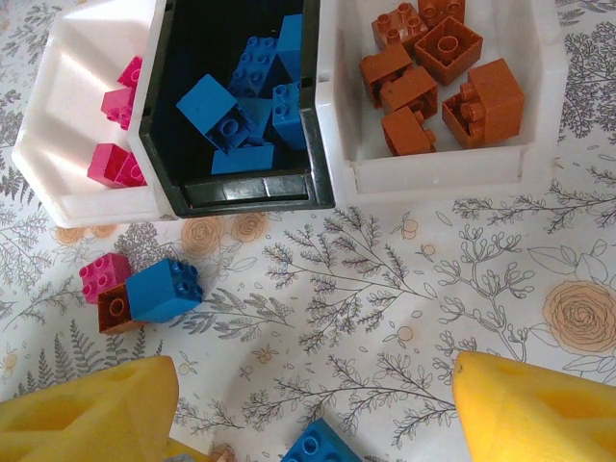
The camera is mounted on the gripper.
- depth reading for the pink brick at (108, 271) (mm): 298
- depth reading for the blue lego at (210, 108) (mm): 247
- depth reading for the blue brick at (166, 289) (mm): 259
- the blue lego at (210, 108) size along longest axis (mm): 48
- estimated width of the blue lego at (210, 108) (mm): 31
